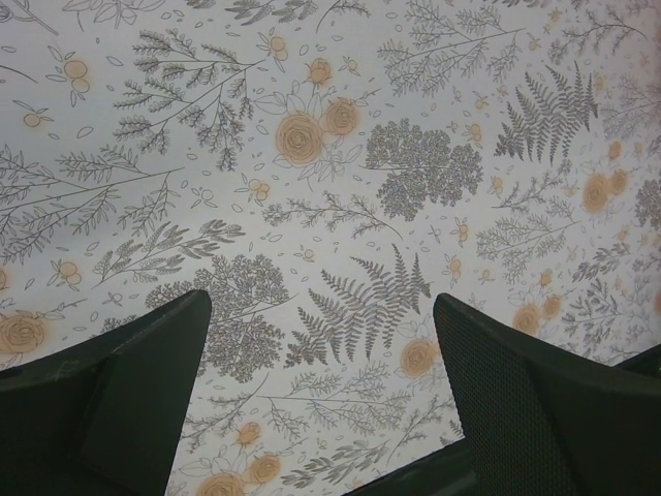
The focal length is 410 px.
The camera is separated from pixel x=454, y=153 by 38 cm.
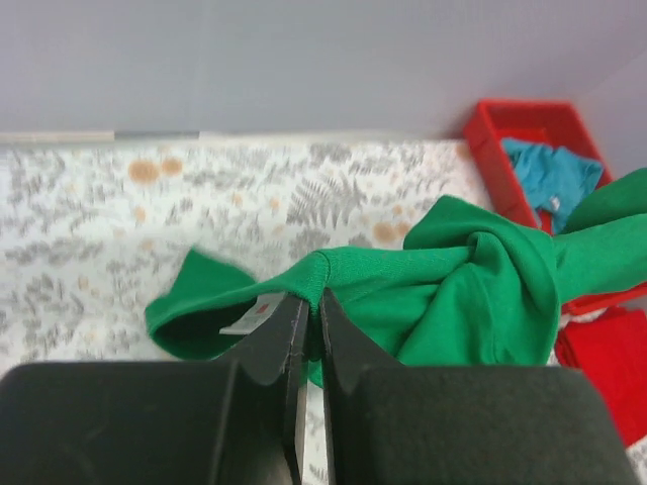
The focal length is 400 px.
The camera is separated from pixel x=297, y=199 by 64 cm.
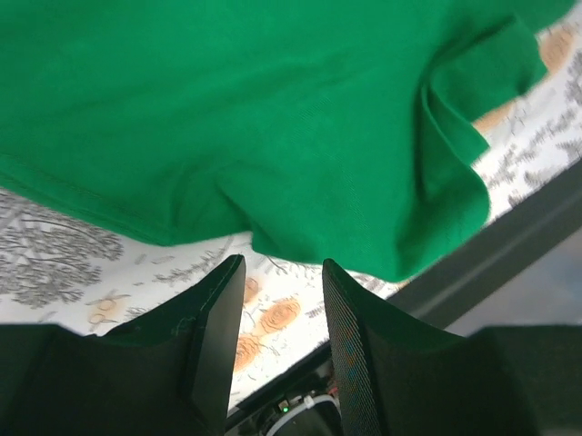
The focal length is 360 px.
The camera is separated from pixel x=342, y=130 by 14 cm.
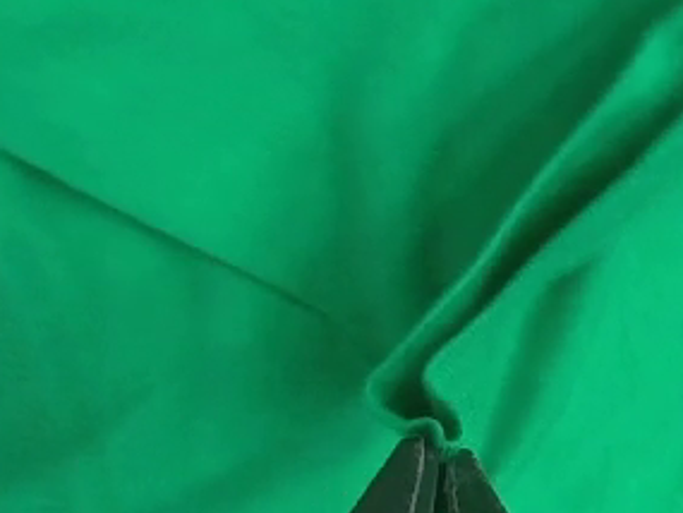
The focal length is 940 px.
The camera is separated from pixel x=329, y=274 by 18 cm.
